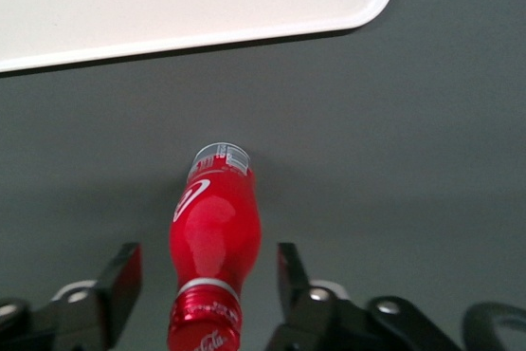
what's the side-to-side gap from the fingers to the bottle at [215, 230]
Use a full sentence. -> The TCP must translate sideways to align with the bottle at [215, 230], by 0.4 centimeters to the right.
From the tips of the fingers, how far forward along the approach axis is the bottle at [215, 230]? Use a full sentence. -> Moving straight along its axis, the tool tip reaches the level of the bottle at [215, 230] after 2.7 centimeters.
